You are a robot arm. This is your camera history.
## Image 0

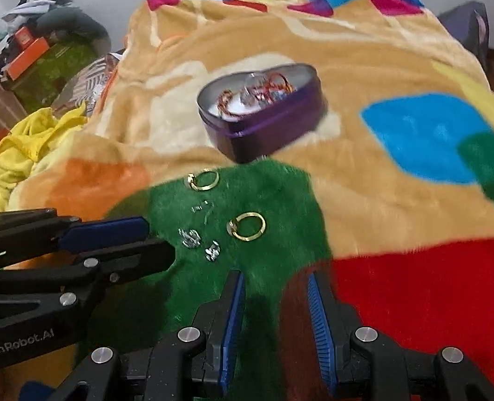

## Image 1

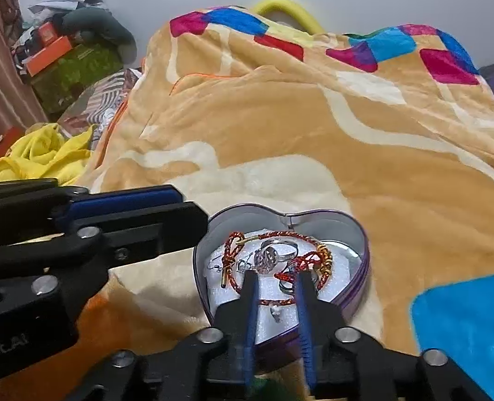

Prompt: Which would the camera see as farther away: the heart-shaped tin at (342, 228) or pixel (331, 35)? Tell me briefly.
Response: Pixel (331, 35), I'd say.

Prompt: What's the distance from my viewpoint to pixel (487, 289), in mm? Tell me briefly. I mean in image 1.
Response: 123 mm, roughly.

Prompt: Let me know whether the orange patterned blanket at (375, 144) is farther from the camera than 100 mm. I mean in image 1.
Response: Yes

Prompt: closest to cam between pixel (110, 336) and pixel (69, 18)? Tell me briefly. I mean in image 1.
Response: Pixel (110, 336) is closer.

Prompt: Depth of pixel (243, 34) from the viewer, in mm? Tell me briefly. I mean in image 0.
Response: About 318 mm from the camera.

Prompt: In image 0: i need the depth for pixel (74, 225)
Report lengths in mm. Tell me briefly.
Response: Estimated at 147 mm.

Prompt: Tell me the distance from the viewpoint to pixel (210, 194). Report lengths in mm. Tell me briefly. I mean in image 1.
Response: About 240 mm.

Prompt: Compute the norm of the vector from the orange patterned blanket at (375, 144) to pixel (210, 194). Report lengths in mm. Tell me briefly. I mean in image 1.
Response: 146 mm

